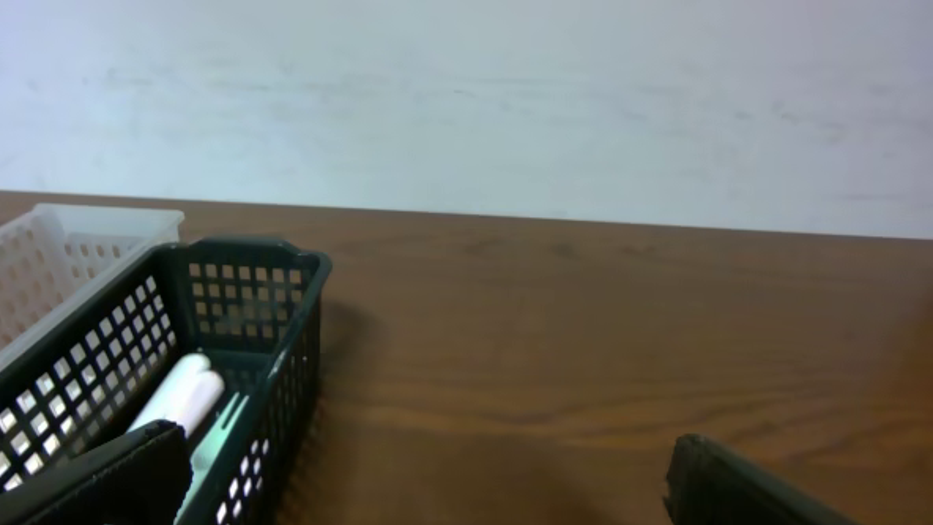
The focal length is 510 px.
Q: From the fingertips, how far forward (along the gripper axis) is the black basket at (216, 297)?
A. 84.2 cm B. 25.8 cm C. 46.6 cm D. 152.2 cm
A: B
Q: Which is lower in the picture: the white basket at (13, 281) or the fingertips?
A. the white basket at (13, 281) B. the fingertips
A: B
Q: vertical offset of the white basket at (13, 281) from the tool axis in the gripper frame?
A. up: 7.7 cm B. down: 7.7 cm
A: B
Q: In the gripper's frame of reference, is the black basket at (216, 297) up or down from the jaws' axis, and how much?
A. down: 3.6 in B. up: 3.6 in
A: A
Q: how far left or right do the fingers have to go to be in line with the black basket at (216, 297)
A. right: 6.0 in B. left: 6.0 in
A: B
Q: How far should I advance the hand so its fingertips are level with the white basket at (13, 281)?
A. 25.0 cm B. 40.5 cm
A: A
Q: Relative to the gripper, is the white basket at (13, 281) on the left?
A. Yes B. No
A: A
